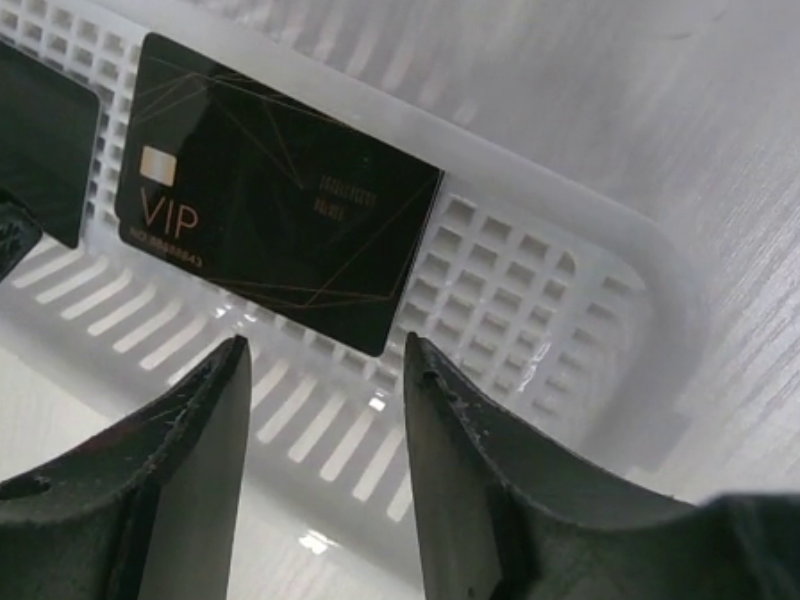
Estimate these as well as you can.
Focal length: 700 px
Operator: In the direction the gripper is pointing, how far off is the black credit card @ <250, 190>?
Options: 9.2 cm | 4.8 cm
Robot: 4.8 cm
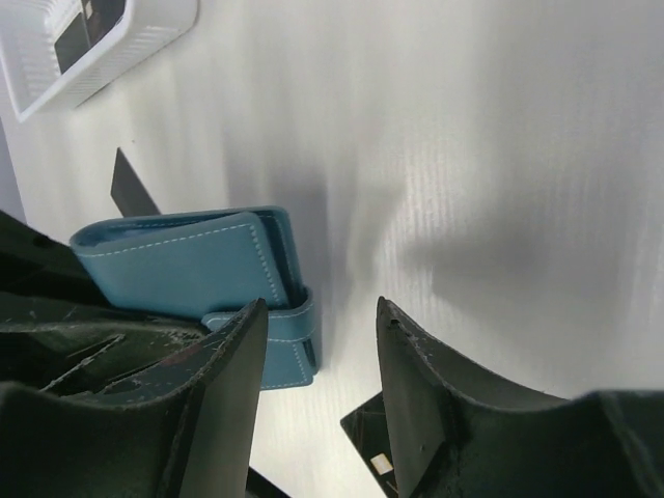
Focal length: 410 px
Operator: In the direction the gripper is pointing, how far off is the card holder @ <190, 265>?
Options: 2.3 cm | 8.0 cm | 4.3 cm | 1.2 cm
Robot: 1.2 cm
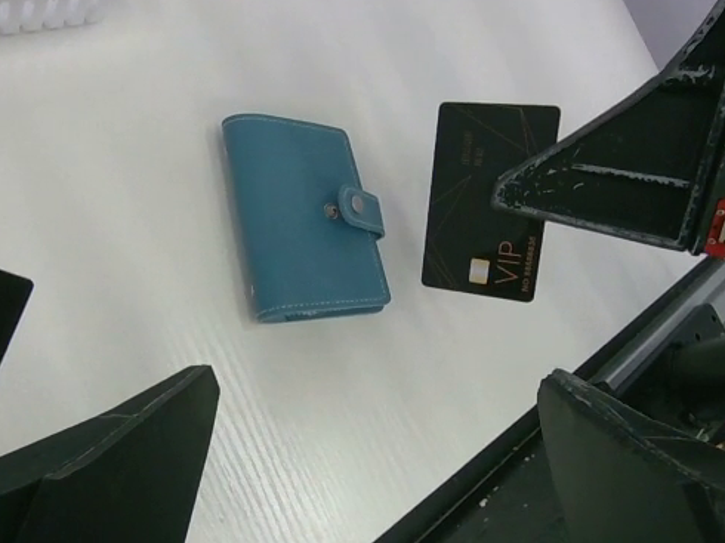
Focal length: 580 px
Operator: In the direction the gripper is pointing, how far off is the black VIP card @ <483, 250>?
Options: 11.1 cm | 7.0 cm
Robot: 11.1 cm
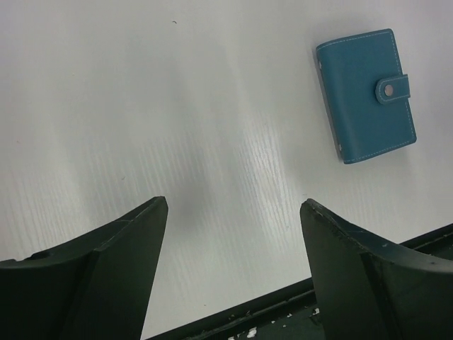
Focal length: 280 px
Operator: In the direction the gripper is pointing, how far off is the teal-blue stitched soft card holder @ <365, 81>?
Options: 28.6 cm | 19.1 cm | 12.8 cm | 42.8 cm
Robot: 12.8 cm
